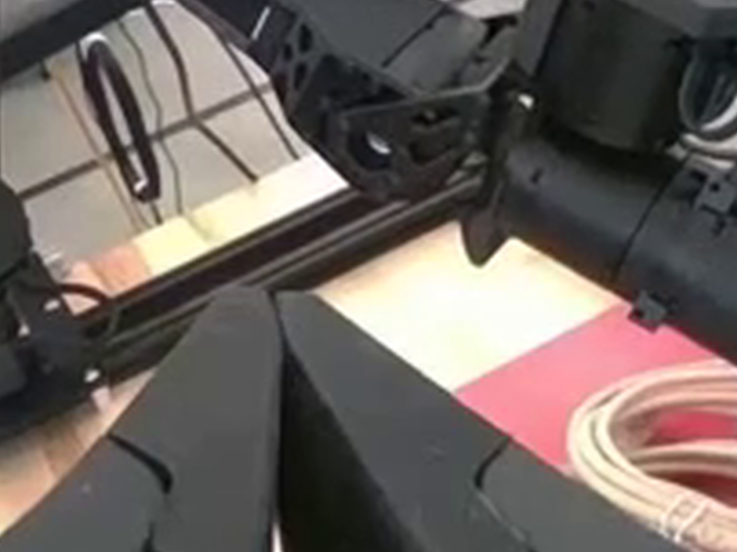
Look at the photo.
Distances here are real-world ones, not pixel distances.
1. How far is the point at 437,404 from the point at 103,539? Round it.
0.03 metres
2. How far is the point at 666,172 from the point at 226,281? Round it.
0.48 metres
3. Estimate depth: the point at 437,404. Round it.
0.08 metres
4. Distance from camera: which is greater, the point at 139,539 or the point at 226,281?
the point at 226,281
